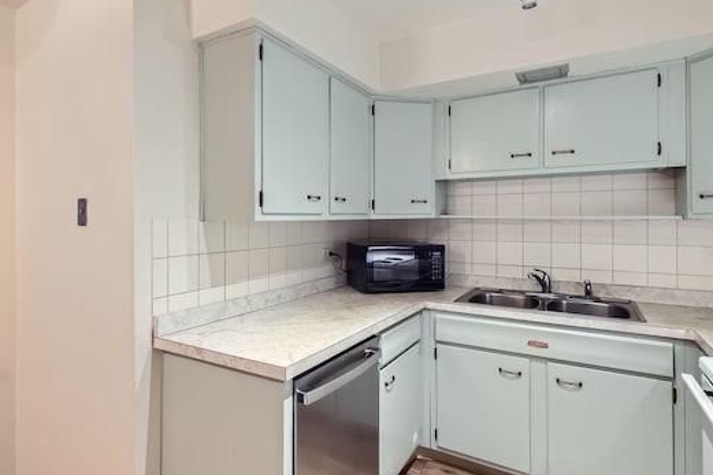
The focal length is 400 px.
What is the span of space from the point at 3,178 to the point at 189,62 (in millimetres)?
1112

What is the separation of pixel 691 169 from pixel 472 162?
3.36ft

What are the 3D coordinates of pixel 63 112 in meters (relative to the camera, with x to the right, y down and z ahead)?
(-1.26, -0.53, 1.74)

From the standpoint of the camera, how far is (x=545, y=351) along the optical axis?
1930mm

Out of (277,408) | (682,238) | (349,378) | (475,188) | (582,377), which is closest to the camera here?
(277,408)

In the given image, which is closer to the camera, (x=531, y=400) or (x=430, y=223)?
(x=531, y=400)

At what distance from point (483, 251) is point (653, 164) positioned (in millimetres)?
1017

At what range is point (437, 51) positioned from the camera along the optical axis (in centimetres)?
224

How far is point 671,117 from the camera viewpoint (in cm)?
198

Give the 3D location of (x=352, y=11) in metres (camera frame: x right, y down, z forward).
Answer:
(-0.02, -1.14, 2.09)

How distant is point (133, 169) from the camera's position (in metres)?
1.49

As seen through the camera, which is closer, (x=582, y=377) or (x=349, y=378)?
(x=349, y=378)

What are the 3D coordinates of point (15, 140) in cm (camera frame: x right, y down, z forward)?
(-166, -47, 197)

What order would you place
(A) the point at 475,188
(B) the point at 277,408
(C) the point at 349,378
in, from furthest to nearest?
(A) the point at 475,188
(C) the point at 349,378
(B) the point at 277,408

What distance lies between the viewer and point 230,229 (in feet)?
6.23

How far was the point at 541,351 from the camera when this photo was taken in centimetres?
194

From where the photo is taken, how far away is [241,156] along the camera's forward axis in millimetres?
1644

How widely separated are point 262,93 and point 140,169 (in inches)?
21.7

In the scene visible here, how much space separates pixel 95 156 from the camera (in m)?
1.61

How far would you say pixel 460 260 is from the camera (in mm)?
2755

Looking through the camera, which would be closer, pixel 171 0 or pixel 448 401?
pixel 171 0

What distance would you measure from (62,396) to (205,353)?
0.89 metres

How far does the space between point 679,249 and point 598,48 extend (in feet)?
3.84
